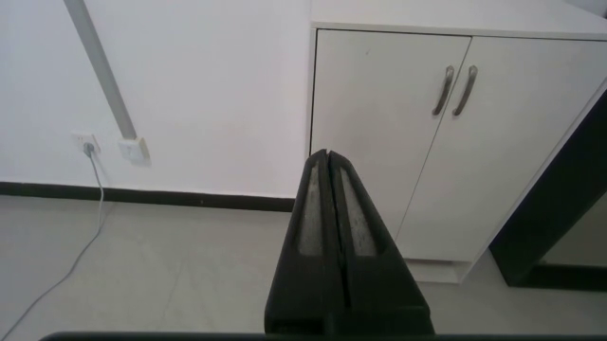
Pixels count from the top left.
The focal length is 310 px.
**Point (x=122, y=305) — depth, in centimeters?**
83 cm.

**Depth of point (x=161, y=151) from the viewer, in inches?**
Roughly 36 in from the viewpoint.

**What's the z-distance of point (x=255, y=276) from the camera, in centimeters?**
Maybe 89 cm.

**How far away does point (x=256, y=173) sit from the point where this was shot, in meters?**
I'd say 0.96 m.

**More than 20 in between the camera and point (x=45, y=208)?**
Yes.

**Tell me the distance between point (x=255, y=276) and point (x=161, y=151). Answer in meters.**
That's roughly 0.46 m.

